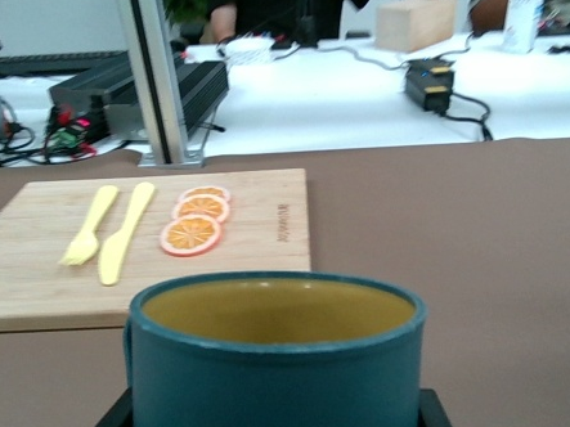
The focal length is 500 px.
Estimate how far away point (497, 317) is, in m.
0.39
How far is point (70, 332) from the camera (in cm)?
39.4
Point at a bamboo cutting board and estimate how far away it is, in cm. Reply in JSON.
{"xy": [8, 284], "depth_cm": 42.1}
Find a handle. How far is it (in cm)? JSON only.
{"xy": [106, 194], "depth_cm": 53.7}
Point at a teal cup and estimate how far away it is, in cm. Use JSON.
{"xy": [274, 378], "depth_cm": 9.7}
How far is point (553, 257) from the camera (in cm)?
44.8
